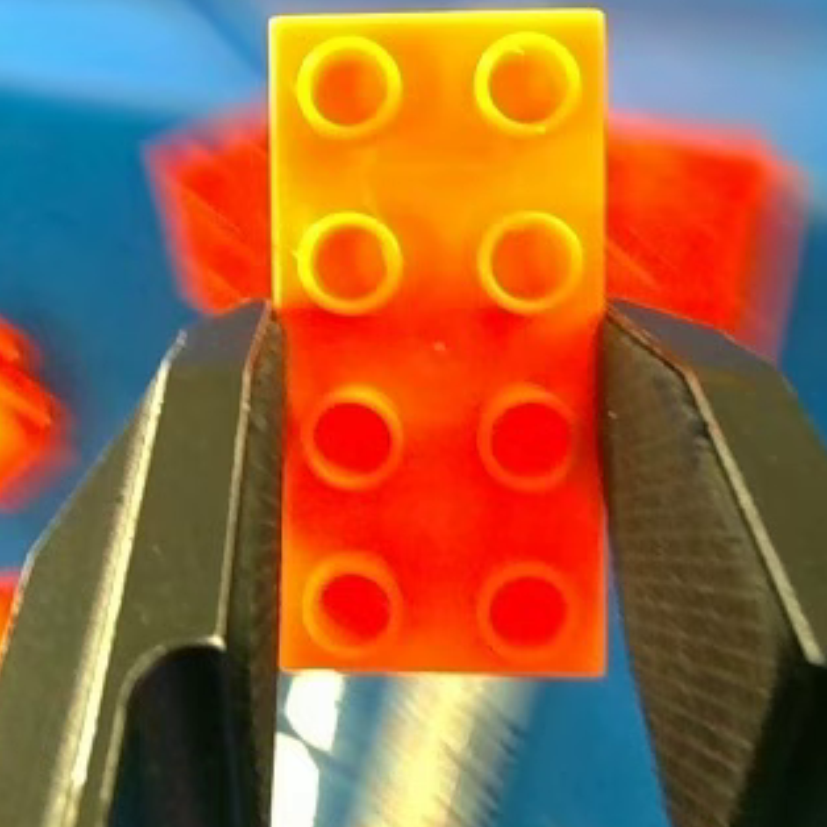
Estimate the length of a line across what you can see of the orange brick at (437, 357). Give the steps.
True size ≈ 5.9 cm
Edges: (436, 14), (439, 670)
Size in pixels = sqrt((439 - 436)^2 + (670 - 14)^2) = 656 px
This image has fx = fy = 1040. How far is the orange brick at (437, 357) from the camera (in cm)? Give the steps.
Distance from the camera = focal length * true size / size in pixels = 1040 * 5.9 / 656 = 9.4 cm
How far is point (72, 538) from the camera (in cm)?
6.5
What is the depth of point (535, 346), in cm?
9.1
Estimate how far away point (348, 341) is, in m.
0.09
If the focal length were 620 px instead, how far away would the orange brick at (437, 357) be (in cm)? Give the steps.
Distance from the camera = focal length * true size / size in pixels = 620 * 5.9 / 656 = 5.6 cm
